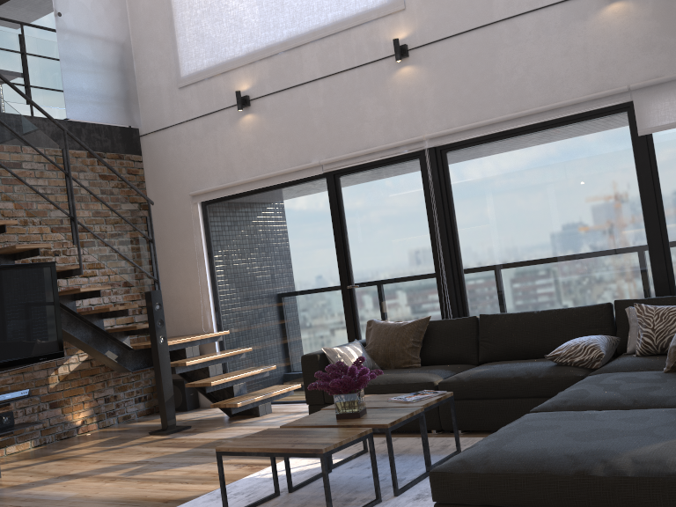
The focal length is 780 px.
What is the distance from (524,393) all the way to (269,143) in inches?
142

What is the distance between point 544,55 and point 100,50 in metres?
4.47

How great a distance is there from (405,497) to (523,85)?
342 cm

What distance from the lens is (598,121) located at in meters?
5.66

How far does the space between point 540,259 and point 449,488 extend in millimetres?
3463

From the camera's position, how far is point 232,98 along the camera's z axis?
7471mm

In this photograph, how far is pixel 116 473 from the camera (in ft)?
17.0

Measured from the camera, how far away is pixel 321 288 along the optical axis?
7.07 meters

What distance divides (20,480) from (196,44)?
435cm

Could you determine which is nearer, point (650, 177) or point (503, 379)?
point (503, 379)

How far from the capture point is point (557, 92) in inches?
226

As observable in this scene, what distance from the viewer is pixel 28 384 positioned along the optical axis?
267 inches

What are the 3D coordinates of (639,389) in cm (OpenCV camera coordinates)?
(141, 64, 366)

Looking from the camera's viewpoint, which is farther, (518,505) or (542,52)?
(542,52)

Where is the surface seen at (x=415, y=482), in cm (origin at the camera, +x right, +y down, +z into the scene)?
(39, 115, 392)

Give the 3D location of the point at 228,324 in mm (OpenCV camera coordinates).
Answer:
(-1082, 699, 7717)

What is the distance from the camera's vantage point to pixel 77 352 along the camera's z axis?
23.7 ft

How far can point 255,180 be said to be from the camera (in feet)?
24.1

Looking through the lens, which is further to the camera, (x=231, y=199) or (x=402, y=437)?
(x=231, y=199)

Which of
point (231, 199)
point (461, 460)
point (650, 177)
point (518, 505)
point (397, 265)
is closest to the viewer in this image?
point (518, 505)

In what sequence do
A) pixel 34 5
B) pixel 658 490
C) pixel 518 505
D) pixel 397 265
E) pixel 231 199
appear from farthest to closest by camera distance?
1. pixel 34 5
2. pixel 231 199
3. pixel 397 265
4. pixel 518 505
5. pixel 658 490

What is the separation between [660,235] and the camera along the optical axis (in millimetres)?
5428

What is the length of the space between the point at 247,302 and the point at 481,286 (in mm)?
2436
